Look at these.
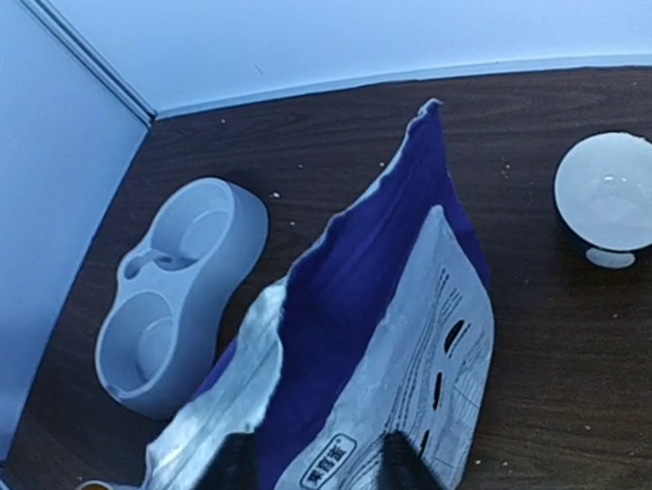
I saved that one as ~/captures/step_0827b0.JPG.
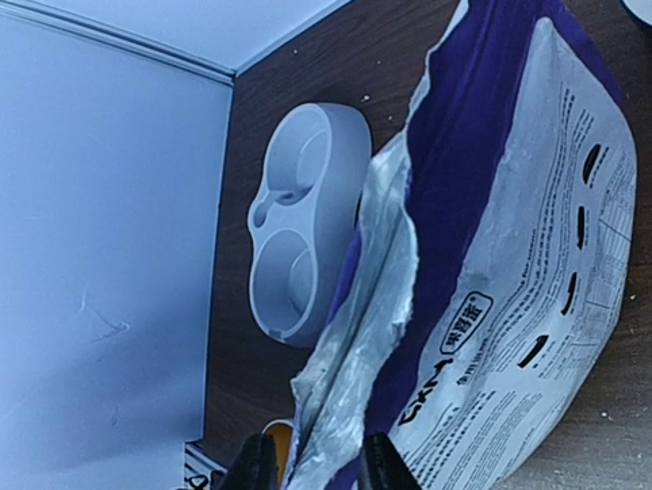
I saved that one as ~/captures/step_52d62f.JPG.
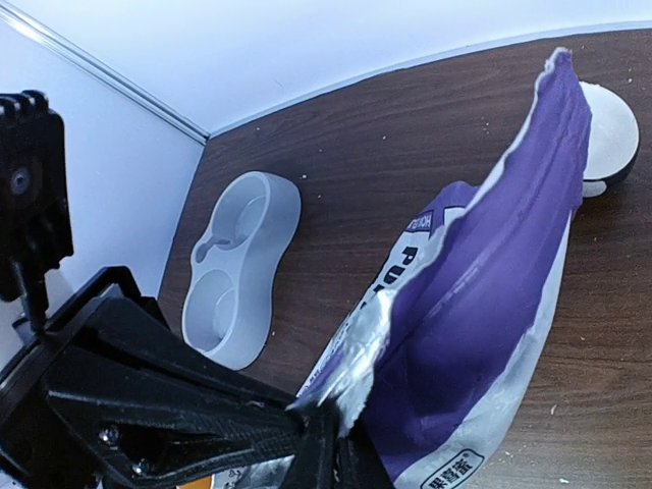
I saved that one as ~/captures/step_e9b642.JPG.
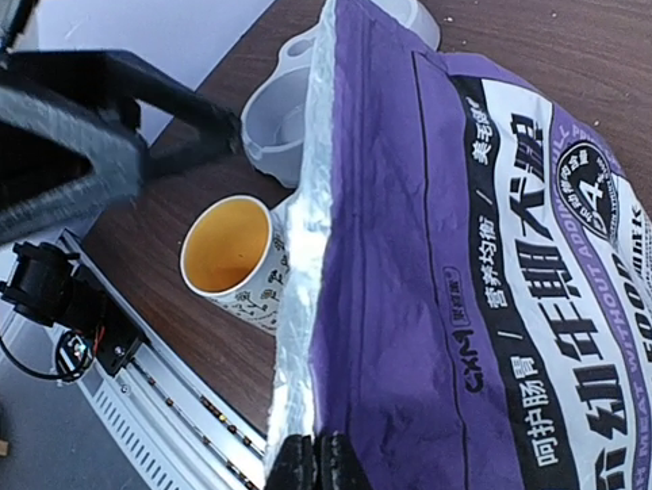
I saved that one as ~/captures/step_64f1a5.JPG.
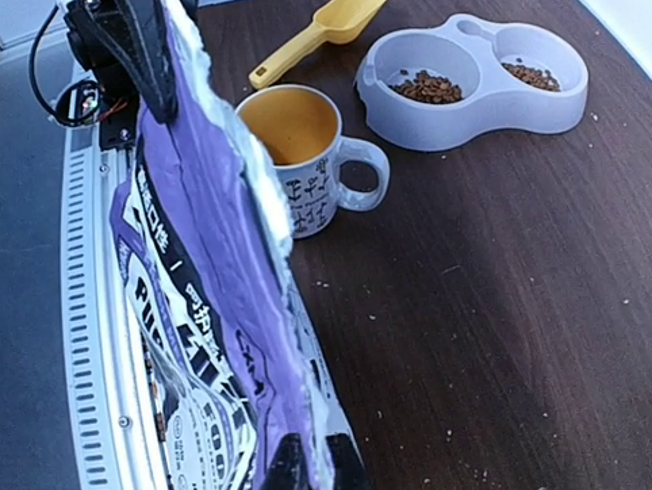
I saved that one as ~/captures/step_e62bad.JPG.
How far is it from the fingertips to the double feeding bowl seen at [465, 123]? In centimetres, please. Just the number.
44
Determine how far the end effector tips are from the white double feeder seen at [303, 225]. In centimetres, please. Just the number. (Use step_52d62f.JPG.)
43
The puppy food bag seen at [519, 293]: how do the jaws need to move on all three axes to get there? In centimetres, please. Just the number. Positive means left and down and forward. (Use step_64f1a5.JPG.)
[-7, +0, +6]
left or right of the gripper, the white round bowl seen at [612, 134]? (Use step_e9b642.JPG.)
right
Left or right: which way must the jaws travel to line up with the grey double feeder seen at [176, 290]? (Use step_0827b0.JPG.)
left
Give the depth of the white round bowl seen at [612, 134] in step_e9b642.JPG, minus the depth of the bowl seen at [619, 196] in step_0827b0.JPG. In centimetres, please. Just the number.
-10
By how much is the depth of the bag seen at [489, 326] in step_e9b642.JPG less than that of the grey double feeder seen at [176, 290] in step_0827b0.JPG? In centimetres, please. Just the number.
39
